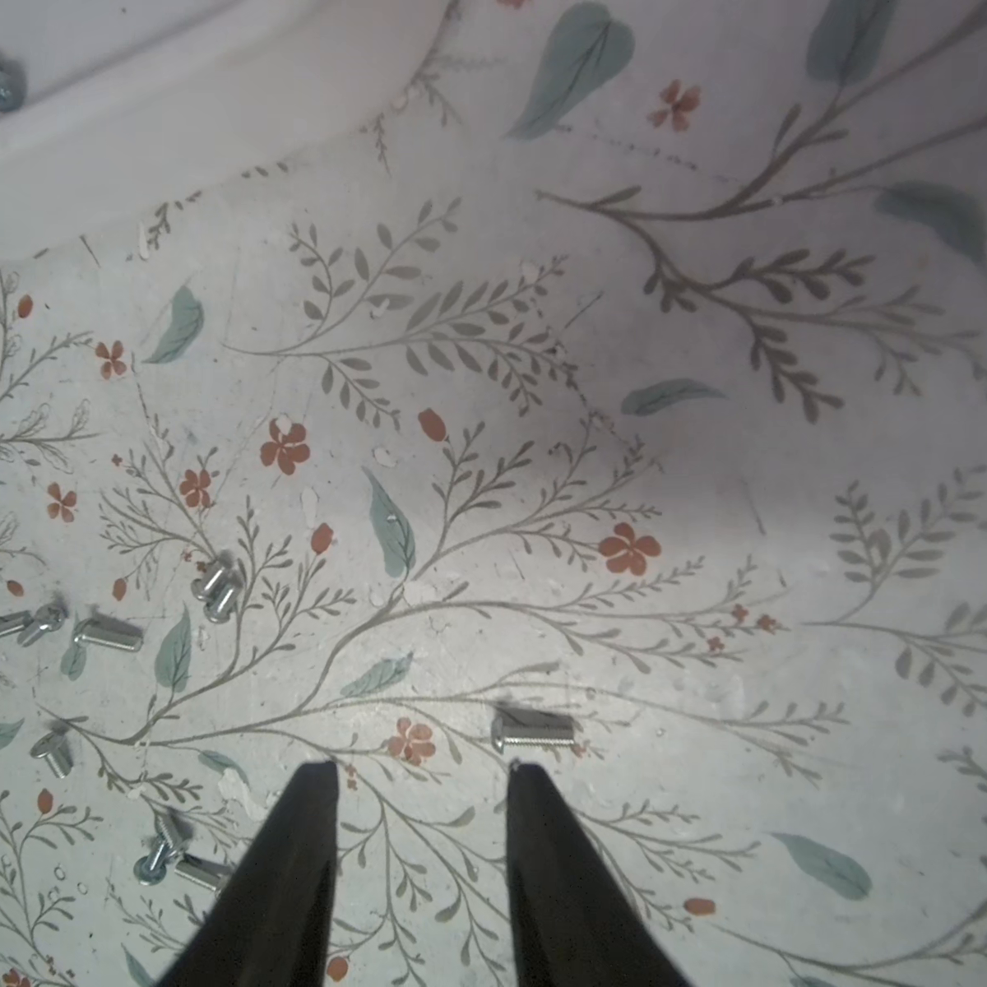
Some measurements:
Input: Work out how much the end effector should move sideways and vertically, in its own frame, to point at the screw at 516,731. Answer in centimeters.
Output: Shift 2.8 cm right and 4.7 cm down.
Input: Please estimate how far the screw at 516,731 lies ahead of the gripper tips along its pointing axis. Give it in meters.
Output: 0.054 m from the fingertips.
